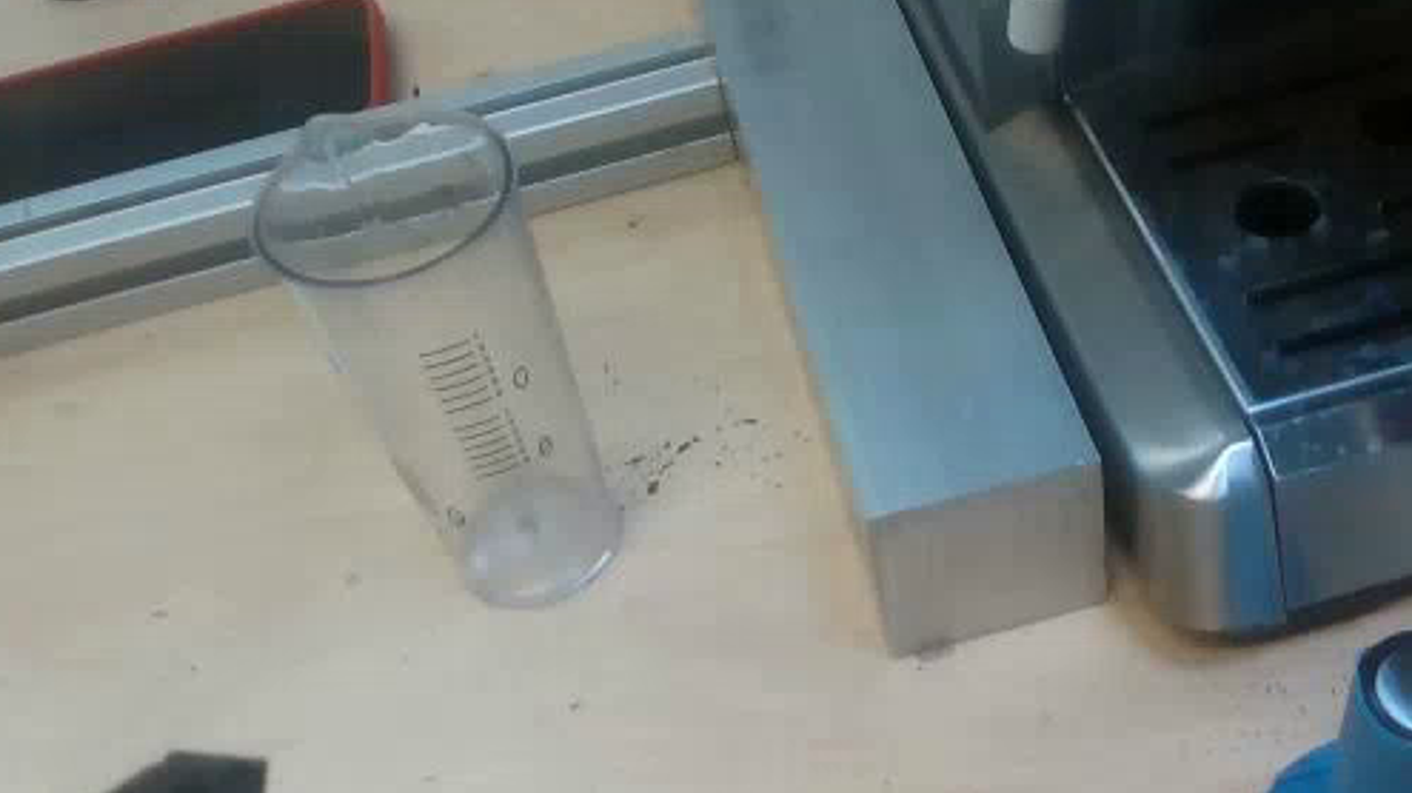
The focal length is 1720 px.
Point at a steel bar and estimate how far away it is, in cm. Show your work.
Location: (868, 221)
Edge pixels: (762, 199), (956, 141)
Size in pixels = sqrt((956 - 762)^2 + (199 - 141)^2) = 202 px
Real size ≈ 5.0 cm
Distance from the camera = focal length * real size / size in pixels = 1720 * 5.0 / 202 = 42.6 cm
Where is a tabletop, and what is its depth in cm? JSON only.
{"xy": [152, 591], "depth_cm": 43.6}
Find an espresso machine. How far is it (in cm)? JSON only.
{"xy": [1407, 221], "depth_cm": 37.9}
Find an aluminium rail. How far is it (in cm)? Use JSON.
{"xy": [138, 226], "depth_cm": 49.7}
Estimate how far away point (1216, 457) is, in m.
0.346
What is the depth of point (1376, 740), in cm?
29.1
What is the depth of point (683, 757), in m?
0.383
